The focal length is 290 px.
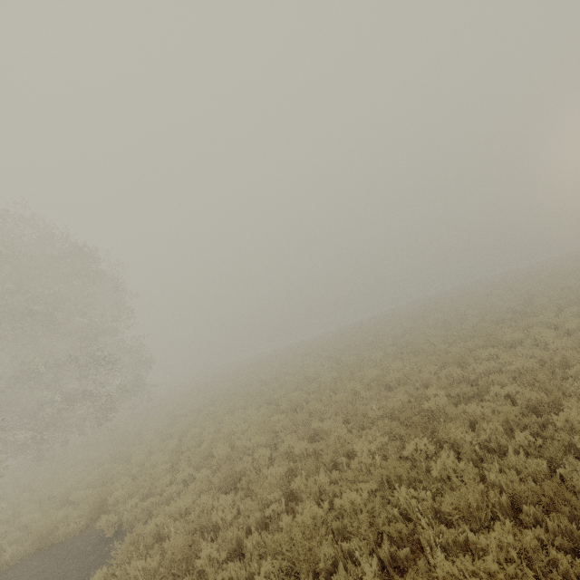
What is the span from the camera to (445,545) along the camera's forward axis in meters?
4.24

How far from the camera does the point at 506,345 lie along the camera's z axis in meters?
11.9

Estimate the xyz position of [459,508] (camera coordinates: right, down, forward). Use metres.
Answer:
(2.63, 3.39, 4.50)

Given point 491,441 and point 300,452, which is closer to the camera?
point 491,441

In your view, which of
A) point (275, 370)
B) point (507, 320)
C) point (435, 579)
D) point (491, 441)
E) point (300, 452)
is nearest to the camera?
point (435, 579)

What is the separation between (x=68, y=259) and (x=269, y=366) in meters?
18.8

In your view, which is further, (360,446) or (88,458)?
(88,458)

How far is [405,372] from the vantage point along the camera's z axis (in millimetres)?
11938

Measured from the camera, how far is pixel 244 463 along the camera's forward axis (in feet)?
27.4

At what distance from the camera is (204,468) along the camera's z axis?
29.6 ft

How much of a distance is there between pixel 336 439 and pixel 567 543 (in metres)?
5.05

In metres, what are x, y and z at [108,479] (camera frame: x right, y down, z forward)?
(-6.99, 7.31, 11.16)

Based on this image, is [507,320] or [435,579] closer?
[435,579]

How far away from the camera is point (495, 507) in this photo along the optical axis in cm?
448

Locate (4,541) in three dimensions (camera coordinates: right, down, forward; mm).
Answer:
(-8761, 7730, 8914)

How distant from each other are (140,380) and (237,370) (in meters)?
11.4

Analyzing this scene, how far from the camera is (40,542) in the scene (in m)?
8.43

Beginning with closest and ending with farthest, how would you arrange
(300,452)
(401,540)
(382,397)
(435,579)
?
(435,579), (401,540), (300,452), (382,397)

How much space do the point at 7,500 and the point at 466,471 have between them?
1788 cm

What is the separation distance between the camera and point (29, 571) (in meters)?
7.59

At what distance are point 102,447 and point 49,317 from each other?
8.52 metres

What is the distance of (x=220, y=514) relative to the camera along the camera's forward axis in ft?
19.9
